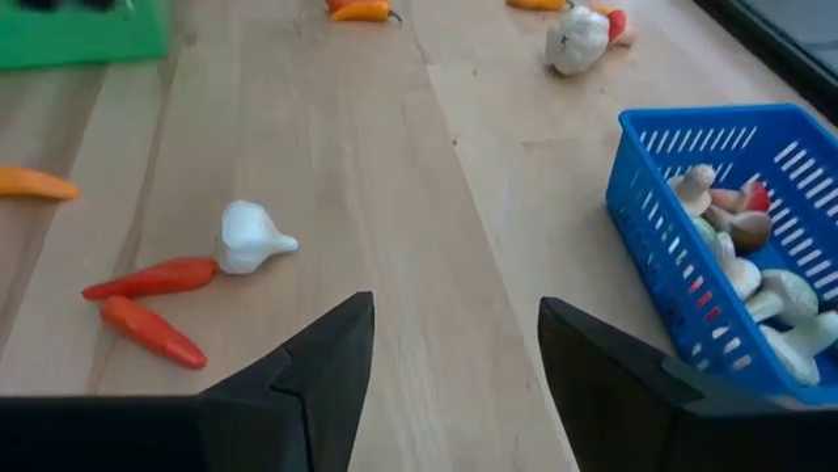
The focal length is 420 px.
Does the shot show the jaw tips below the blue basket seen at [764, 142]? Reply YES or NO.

YES.

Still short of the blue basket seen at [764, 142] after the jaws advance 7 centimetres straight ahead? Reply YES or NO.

YES

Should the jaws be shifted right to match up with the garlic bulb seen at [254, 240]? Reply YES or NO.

NO

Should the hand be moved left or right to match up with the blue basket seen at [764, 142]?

Should be right.

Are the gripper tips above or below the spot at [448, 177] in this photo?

In the photo, the gripper tips are below the spot at [448, 177].

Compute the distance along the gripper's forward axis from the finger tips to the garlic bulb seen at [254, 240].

9.3 centimetres along the approach axis.

